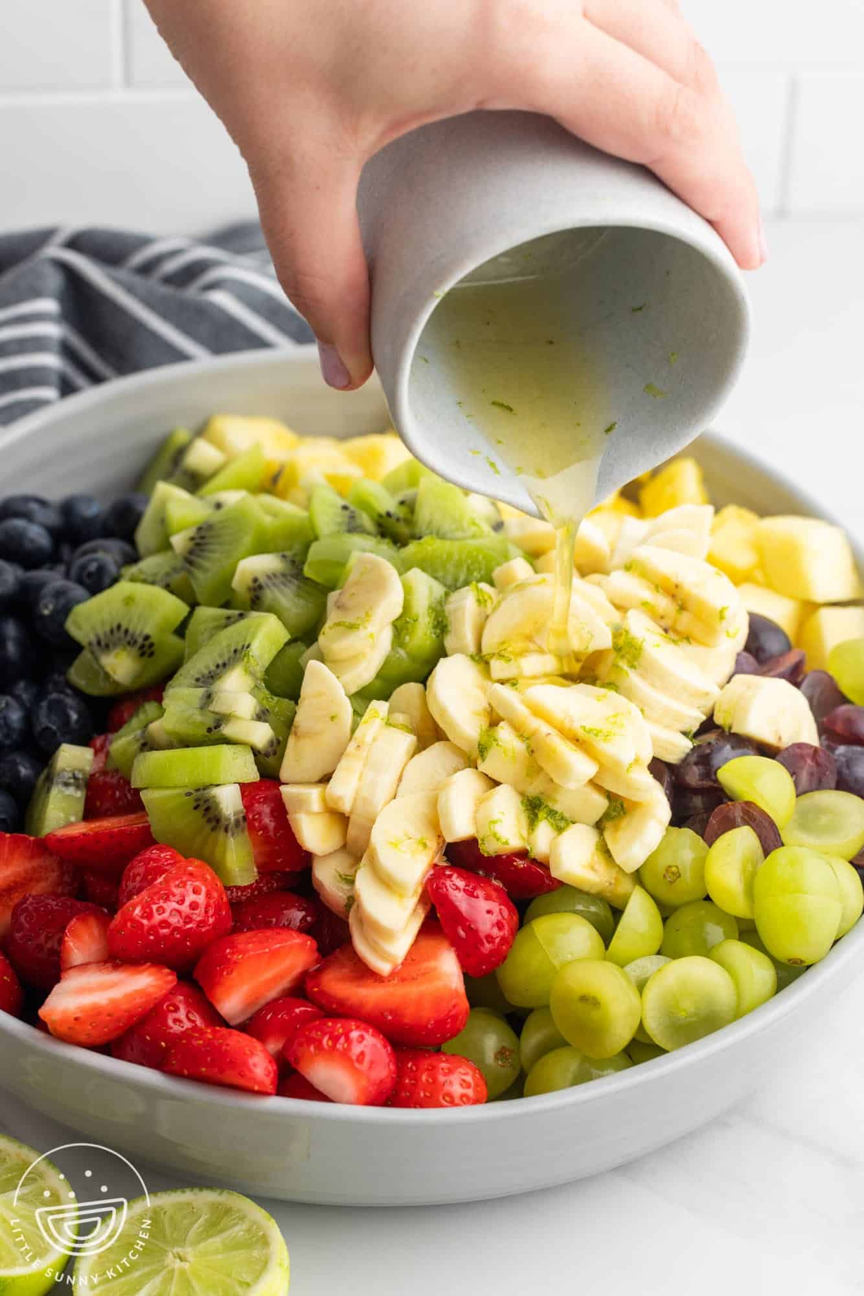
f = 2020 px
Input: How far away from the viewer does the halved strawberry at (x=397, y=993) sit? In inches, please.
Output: It's 17.3 inches away.
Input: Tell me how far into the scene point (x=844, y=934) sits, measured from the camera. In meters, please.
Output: Close to 0.463 meters.
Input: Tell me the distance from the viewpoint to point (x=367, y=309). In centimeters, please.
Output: Somewhere near 42.1 centimeters.
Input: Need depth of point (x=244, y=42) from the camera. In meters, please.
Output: That's 0.397 meters.
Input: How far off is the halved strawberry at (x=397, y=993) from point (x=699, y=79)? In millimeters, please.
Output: It's about 202 millimeters.
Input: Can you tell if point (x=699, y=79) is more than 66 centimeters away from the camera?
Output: No.
